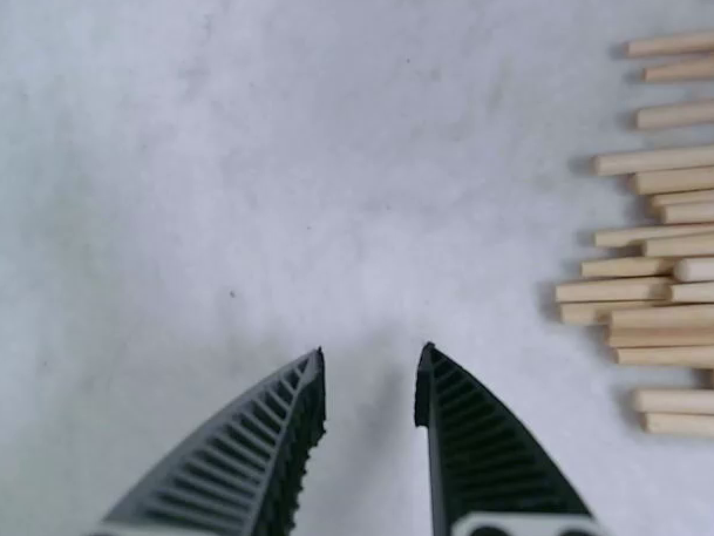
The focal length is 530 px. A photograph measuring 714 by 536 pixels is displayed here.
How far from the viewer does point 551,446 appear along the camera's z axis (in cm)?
12.4

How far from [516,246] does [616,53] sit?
0.172ft

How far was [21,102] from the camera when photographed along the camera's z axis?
0.147 meters

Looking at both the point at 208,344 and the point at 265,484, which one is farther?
the point at 208,344

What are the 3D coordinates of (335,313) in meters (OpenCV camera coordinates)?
(-0.005, 0.011, 0.132)

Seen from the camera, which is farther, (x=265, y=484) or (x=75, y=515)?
(x=75, y=515)

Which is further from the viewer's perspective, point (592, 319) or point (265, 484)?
point (592, 319)

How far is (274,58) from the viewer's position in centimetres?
14.0

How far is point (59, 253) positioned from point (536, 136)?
126 mm

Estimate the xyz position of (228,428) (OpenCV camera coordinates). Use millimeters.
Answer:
(-22, 28, 93)

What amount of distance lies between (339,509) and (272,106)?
0.102 m

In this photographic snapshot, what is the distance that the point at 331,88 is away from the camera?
137 millimetres

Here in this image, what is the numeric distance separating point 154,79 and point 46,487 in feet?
0.363

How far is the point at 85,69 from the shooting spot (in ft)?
0.479

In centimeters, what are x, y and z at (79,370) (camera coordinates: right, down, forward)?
(-7.2, 2.7, 13.8)

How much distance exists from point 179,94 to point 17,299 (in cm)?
7.0

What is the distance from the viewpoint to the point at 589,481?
0.401 feet

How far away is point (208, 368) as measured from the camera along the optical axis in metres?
0.134

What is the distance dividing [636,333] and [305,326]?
0.074 meters

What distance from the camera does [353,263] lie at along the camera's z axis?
0.132 meters

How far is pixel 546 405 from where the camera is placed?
12.5 cm
